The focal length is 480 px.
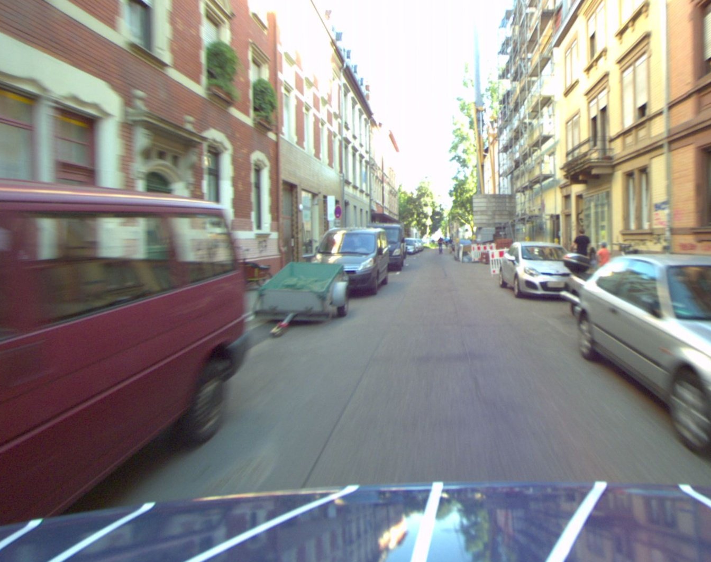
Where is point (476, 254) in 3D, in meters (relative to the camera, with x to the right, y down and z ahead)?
(8.10, -1.76, 30.47)

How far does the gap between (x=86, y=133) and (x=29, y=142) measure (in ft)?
4.44

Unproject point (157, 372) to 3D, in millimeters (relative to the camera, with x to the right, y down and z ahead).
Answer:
(-1179, 549, 3332)

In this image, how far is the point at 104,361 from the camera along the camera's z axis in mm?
2871

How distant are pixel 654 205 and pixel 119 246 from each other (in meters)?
13.8

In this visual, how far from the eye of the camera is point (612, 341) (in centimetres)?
453

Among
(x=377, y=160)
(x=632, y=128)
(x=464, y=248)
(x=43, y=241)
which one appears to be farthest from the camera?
(x=377, y=160)

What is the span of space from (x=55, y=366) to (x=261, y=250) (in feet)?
45.5

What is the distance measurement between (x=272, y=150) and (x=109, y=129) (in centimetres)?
846

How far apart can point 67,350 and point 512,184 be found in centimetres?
3821

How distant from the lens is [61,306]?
16.2 ft

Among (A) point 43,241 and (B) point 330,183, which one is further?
(B) point 330,183

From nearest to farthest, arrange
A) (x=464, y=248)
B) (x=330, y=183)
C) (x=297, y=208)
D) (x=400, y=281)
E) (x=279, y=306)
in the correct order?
(x=279, y=306) < (x=400, y=281) < (x=297, y=208) < (x=330, y=183) < (x=464, y=248)

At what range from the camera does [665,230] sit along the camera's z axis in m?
11.9

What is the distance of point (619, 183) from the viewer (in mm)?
14871

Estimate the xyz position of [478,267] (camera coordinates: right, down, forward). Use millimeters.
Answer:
(6694, -726, 24820)

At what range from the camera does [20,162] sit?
7894 mm

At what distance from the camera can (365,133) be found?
3786cm

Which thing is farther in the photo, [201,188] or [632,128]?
[632,128]

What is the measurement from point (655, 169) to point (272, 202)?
1235 cm

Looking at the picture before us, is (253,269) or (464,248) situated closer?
(253,269)

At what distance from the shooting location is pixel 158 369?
11.0 ft

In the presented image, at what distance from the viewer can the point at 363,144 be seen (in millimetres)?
35998
